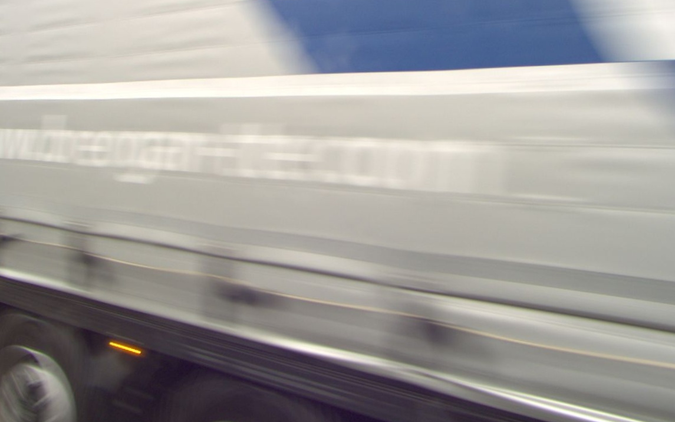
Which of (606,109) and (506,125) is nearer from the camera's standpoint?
(606,109)

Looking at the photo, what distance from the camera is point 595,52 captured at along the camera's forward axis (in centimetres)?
148

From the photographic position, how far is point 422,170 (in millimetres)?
1660

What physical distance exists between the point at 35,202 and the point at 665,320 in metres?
2.37

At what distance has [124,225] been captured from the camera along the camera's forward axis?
2.13 meters

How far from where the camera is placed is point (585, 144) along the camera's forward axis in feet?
4.63

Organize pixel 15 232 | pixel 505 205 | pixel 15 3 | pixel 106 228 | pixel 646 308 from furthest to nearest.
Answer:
pixel 15 3, pixel 15 232, pixel 106 228, pixel 505 205, pixel 646 308

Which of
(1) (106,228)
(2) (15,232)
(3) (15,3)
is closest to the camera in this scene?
(1) (106,228)

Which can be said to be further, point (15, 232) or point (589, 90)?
point (15, 232)

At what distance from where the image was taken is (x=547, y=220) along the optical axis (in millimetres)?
1478

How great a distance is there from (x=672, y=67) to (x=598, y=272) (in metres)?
0.48

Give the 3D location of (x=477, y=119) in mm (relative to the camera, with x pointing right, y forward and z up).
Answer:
(377, 1599, 237)

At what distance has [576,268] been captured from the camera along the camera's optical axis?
1.41 meters

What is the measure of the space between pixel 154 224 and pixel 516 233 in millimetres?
1218

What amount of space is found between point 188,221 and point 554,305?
3.98 ft

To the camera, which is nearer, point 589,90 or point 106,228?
point 589,90

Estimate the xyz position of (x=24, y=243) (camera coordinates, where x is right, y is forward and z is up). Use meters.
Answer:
(-1.37, 2.49, -0.14)

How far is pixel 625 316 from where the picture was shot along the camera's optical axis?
4.48 feet

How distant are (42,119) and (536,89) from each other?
6.97ft

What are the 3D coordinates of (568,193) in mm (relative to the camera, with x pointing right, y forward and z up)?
(556, 1429, 38)

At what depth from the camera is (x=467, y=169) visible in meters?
1.59

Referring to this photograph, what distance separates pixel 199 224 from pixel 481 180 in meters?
0.95

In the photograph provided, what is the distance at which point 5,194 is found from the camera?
2.60 metres
